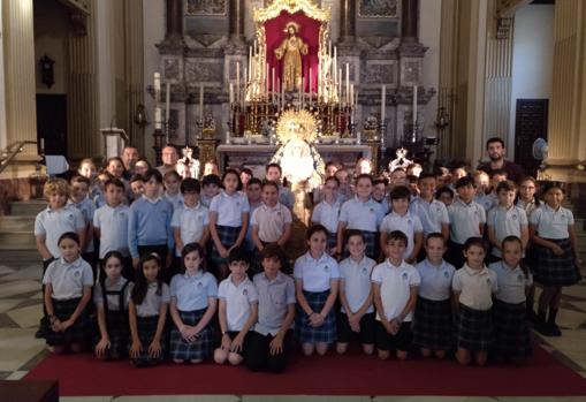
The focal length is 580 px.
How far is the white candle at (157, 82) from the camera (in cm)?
1000.0
